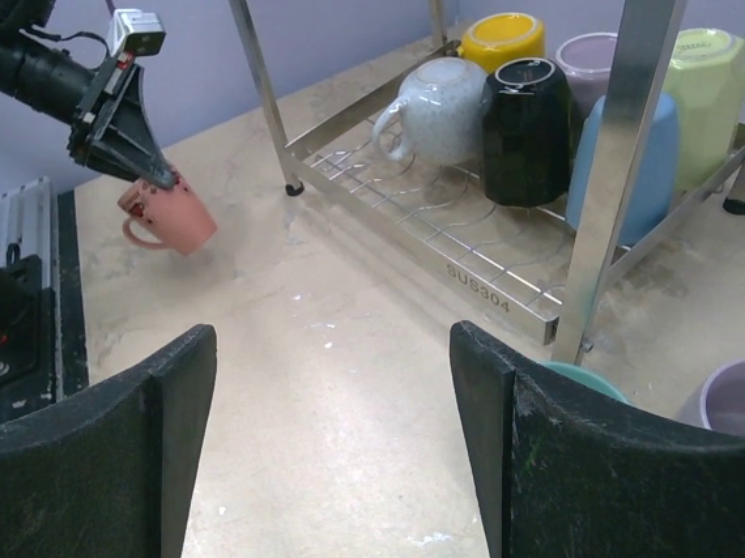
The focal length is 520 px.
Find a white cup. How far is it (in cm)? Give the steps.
Pixel: (435, 106)
Endpoints: (425, 160), (432, 60)
Span in the image = √((432 - 425)² + (160 - 60)²) = 100 px
Real span ≈ 9.8 cm
Distance from the camera = focal length · real span / span in the image = 520 · 9.8 / 100 = 51.0 cm
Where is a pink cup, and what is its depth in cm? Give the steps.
Pixel: (174, 216)
Endpoints: (134, 182), (190, 253)
Span in the image = √((190 - 134)² + (253 - 182)²) = 90 px
Real span ≈ 8.8 cm
Distance from the camera = focal length · real span / span in the image = 520 · 8.8 / 90 = 50.8 cm
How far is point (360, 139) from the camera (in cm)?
69.0
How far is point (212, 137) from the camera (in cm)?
78.4
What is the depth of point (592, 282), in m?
0.308
